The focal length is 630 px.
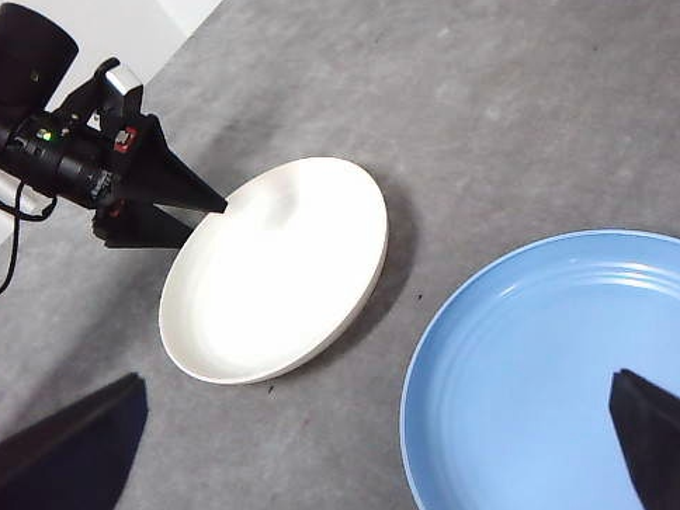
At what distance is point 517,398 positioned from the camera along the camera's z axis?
34.2 cm

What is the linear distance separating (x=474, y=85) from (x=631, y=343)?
0.269 metres

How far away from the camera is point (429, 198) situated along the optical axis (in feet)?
1.536

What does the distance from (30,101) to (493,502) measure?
0.382 metres

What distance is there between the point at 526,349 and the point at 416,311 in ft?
0.277

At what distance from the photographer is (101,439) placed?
0.356ft

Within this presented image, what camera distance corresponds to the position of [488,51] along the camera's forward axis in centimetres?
53.2

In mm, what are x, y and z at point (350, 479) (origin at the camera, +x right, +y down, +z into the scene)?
(6, 130, 372)

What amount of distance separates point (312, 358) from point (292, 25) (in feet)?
1.460

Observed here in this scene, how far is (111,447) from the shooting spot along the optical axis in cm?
11.2

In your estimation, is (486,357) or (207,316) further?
(207,316)

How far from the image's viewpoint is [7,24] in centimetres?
42.8

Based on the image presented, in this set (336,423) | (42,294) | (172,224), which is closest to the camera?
(336,423)

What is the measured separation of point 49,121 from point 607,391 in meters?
0.387

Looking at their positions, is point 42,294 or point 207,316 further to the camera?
point 42,294

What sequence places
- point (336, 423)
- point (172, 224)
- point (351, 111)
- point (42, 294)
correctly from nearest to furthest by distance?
point (336, 423)
point (172, 224)
point (351, 111)
point (42, 294)

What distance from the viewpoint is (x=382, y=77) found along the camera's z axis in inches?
23.07

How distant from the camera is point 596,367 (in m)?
0.332

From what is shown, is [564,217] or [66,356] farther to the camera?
[66,356]

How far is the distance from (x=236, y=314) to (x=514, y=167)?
0.236 metres

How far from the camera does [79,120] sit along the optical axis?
1.476ft

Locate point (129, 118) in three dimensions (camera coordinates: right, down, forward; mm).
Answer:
(-147, -96, 455)

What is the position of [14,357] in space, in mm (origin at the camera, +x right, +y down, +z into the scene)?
(-301, 95, 614)
